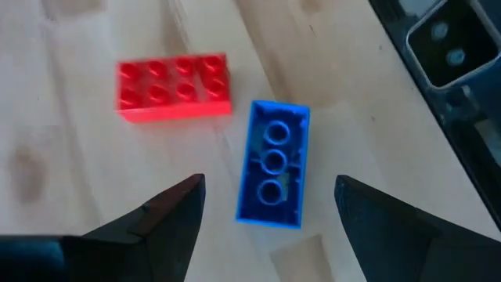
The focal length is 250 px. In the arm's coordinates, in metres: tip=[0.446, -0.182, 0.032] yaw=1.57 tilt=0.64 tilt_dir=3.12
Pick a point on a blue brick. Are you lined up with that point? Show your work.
Blue brick: pixel (273, 163)
Going straight down, the gripper lands at: (270, 193)
Offset right in the picture: about 0.002 m
Offset up in the picture: about 0.016 m
Picture right, in the arm's axes = (cos(yaw), sin(yaw)) = (cos(1.57), sin(1.57)) = (0.001, 1.000)
Picture up, in the arm's axes = (-sin(yaw), cos(yaw)) = (-1.000, 0.001)
Move = offset right * picture right + offset up * picture up = 0.002 * (0.001, 1.000) + 0.016 * (-1.000, 0.001) = (-0.016, 0.002) m
New position = tip + move = (0.446, -0.182) + (-0.016, 0.002) = (0.430, -0.180) m
Distance to move = sqrt((-0.016)^2 + 0.002^2) = 0.016 m
Lined up (within 0.02 m)? 0.016 < 0.02, so yes
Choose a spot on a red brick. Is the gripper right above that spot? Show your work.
Red brick: pixel (174, 86)
Going straight down, the gripper lands at: (270, 193)
Offset right in the picture: about -0.054 m
Offset up in the picture: about 0.060 m
Picture right, in the arm's axes = (cos(yaw), sin(yaw)) = (cos(1.57), sin(1.57)) = (0.001, 1.000)
Picture up, in the arm's axes = (-sin(yaw), cos(yaw)) = (-1.000, 0.001)
Move = offset right * picture right + offset up * picture up = -0.054 * (0.001, 1.000) + 0.060 * (-1.000, 0.001) = (-0.060, -0.054) m
New position = tip + move = (0.446, -0.182) + (-0.060, -0.054) = (0.386, -0.236) m
Distance to move = sqrt((-0.060)^2 + (-0.054)^2) = 0.081 m
Lined up (within 0.02 m)? 0.081 >= 0.02, so no
